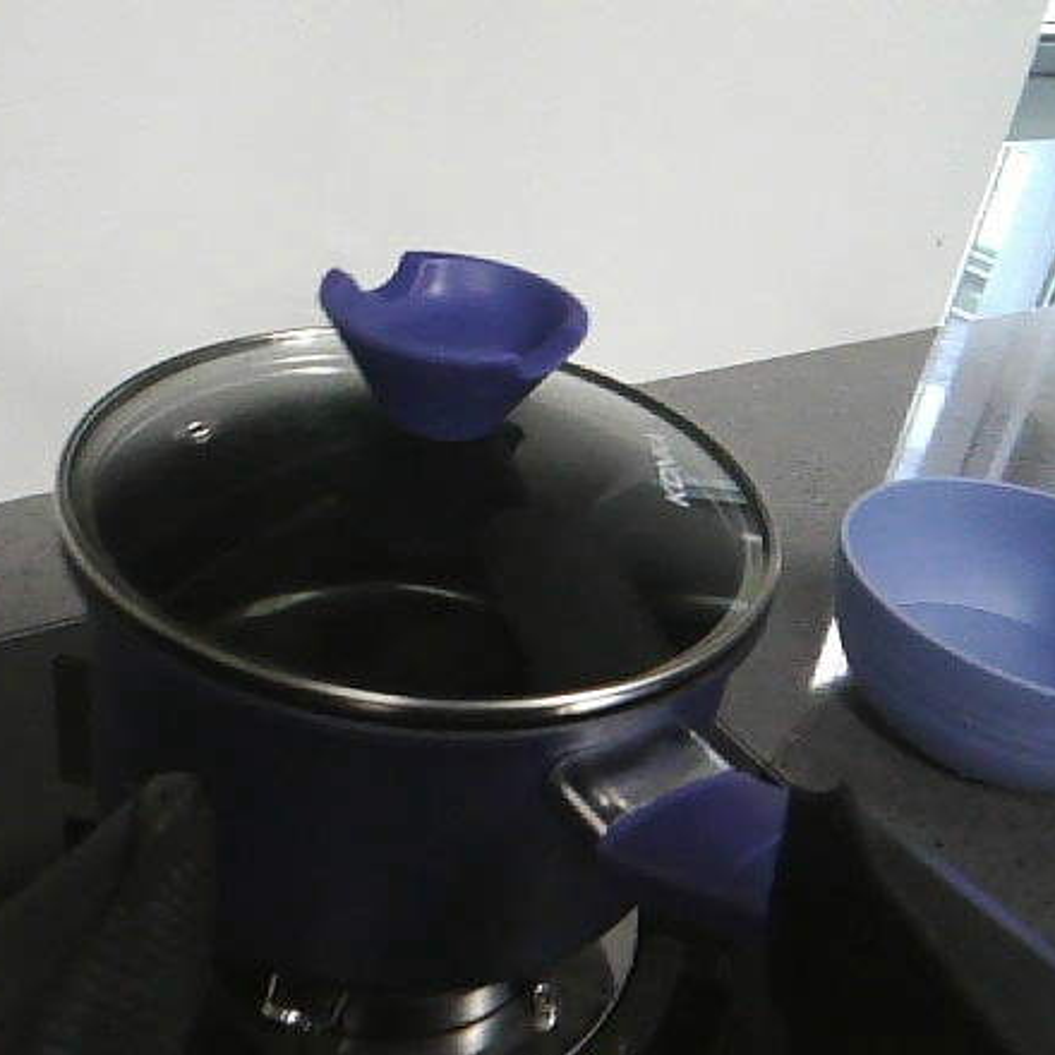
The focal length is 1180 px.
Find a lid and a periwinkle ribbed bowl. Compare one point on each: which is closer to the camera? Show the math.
Lid: at (569, 562), depth: about 25.5 cm
Periwinkle ribbed bowl: at (1034, 641), depth: about 49.6 cm
Depths: 25.5 < 49.6
Closer to the camera: lid
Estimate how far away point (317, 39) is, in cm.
48.3
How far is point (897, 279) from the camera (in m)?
0.792
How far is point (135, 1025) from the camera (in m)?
0.090
